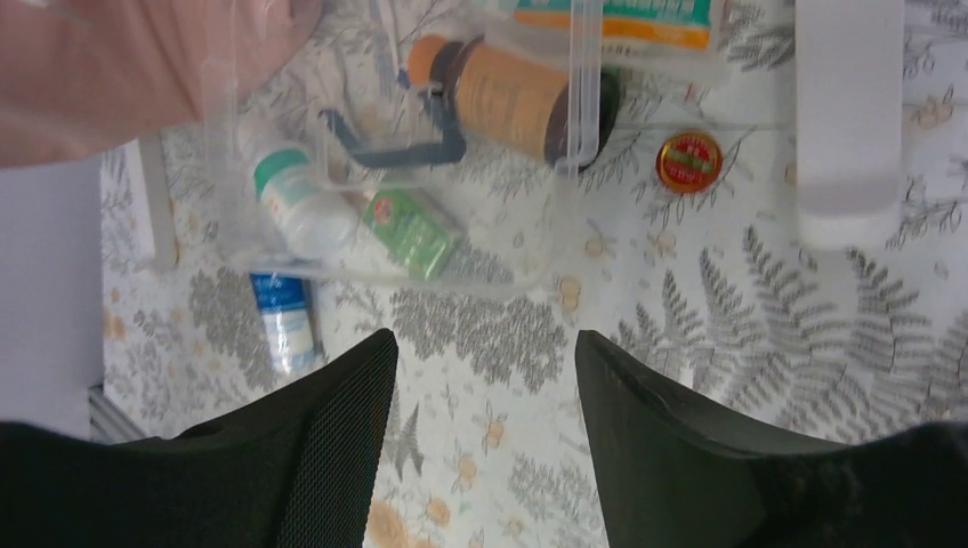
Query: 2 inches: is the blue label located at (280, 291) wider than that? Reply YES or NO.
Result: NO
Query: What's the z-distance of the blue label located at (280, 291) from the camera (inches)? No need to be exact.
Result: 13 inches
